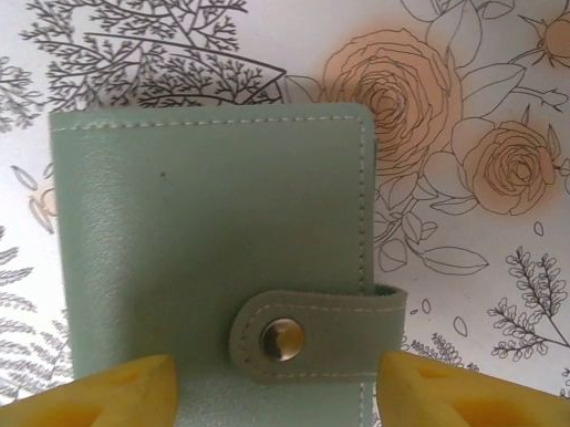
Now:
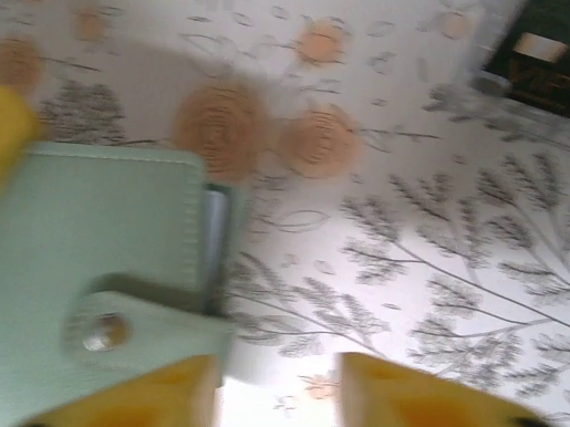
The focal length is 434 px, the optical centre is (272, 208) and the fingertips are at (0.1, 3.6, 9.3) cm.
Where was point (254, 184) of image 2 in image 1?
[414, 192]
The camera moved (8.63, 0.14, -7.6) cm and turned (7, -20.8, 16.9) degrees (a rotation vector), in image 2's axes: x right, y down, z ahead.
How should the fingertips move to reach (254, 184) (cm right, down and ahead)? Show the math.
In image 1: (414, 192)
Lens distortion: small
Without the rotation = (414, 192) rotated by (-7, 20.8, -16.9) degrees = (613, 171)
Parallax in x = 613 − 254 = 359 px
Pixels from centre = 613 − 272 = 341 px
Depth = (focal length × move right − pixels from centre × move ahead) ÷ parallax = (434 × 8.63 − 341 × (-7.6)) ÷ 359 = (3745.42 − (-2591.6)) ÷ 359 = 6337.02 ÷ 359 = 17.7 cm
Right of the camera = (x − centre x) × depth ÷ focal length = (254 − 272) × 17.7 ÷ 434 = -0.7 cm
Down from the camera = (y − centre y) × depth ÷ focal length = (184 − 208) × 17.7 ÷ 434 = -1.0 cm
From the fingertips = (right, down, depth) − fingertips = (-0.7, -1.0, 17.7) − (0.1, 3.6, 9.3) = (-0.8, -4.6, 8.4) cm
Between the fingers? no
